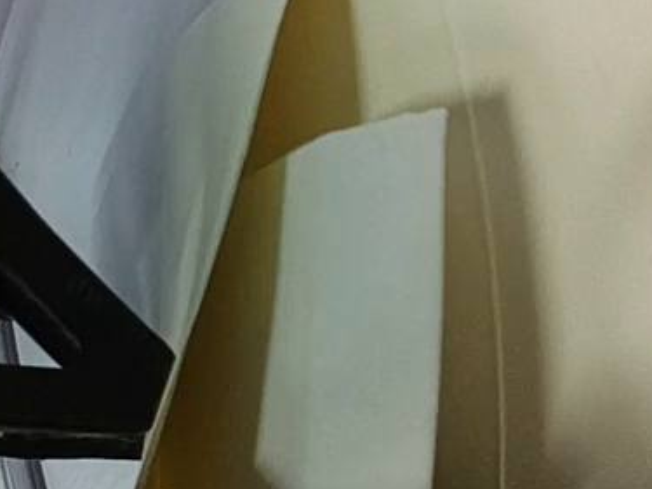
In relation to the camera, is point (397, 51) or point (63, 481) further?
point (63, 481)

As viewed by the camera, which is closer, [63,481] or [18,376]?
[18,376]

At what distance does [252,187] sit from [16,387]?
5.6 cm

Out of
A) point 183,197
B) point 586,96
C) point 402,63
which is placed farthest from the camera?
point 183,197

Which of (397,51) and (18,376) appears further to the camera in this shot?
(397,51)

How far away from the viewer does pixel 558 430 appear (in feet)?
0.25

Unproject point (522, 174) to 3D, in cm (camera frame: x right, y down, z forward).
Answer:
(2.8, -1.0, 8.3)

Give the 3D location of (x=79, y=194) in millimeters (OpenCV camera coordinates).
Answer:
(-97, -19, 221)

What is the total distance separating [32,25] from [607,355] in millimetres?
365

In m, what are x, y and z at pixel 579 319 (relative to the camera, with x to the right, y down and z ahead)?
(0.034, 0.010, 0.075)

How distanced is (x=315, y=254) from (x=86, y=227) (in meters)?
0.14

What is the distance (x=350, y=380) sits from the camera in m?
0.09

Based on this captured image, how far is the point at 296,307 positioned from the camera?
98mm

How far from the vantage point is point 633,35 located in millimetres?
70

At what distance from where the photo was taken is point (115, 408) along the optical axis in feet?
0.29

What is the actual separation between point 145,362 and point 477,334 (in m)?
0.05

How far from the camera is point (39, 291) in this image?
0.09 meters

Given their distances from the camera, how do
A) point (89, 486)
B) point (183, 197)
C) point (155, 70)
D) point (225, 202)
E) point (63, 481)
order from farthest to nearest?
1. point (63, 481)
2. point (89, 486)
3. point (155, 70)
4. point (183, 197)
5. point (225, 202)

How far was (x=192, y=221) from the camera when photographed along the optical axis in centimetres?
14.8

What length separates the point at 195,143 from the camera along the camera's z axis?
0.15m

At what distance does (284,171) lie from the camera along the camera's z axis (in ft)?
0.35

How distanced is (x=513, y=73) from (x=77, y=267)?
0.07 metres
